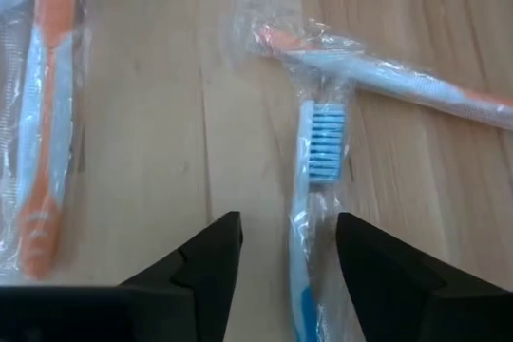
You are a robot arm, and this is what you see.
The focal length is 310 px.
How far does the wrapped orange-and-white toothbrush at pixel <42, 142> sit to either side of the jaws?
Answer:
Something like 2.8 in to the left.
